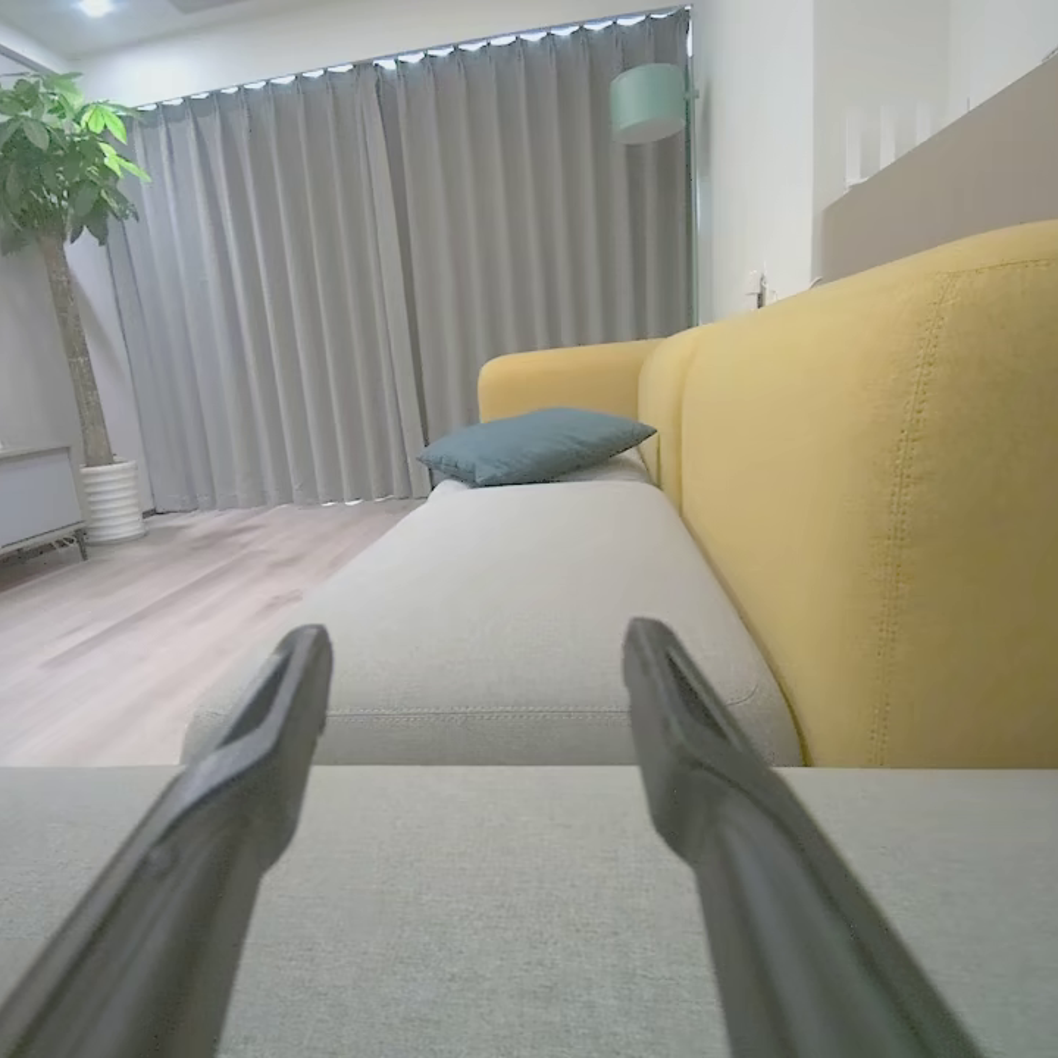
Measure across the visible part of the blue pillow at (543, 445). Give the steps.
Physical span ≈ 51.6 cm
Endpoints: (436, 470), (639, 423)
Span in pixels = √((639 - 436)² + (470 - 423)²) = 208 px
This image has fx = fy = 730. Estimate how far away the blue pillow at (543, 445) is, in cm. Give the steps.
Depth = focal length × physical span / span in pixels = 730 × 51.6 / 208 = 181.1 cm
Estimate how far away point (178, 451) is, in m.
4.076
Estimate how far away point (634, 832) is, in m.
0.369
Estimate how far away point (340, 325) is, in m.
3.734
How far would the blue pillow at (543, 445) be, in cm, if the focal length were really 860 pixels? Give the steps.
Depth = focal length × physical span / span in pixels = 860 × 51.6 / 208 = 213.3 cm
